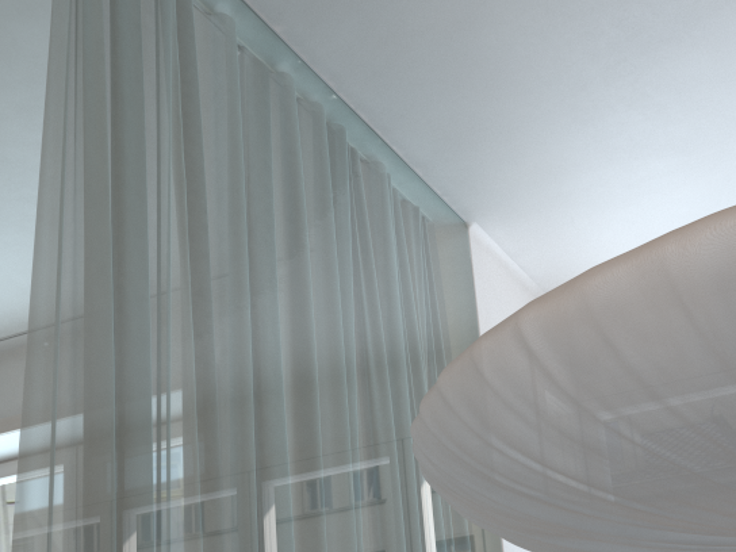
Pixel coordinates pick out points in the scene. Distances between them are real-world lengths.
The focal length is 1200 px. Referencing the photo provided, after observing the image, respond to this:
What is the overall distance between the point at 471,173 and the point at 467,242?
0.30m

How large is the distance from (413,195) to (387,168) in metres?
0.16

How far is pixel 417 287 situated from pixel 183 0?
1.05m

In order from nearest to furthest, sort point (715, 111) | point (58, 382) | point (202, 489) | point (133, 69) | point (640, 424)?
point (640, 424) < point (58, 382) < point (202, 489) < point (133, 69) < point (715, 111)

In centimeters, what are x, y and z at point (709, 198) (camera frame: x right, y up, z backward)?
(101, 23, -356)

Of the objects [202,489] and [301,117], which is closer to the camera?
[202,489]

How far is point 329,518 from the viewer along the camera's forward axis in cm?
234

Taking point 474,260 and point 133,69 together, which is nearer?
point 133,69

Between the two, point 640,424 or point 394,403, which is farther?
point 394,403

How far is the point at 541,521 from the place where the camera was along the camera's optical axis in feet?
4.87

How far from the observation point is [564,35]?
2.78 meters

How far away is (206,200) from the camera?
223 cm

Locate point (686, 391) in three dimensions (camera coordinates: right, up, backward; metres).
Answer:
(0.30, -0.11, -1.12)

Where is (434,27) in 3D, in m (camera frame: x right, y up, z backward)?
(0.15, 0.55, -2.72)

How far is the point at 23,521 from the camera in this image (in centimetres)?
157

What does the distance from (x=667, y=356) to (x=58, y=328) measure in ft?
3.18

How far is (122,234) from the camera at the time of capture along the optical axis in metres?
1.96

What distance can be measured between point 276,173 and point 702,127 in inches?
50.2

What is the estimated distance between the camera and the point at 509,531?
160 cm

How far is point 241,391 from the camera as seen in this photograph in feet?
7.11

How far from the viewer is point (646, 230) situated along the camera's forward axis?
147 inches

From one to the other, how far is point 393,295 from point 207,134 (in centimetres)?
80

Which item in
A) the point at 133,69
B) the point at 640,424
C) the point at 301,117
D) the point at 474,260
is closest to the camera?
the point at 640,424
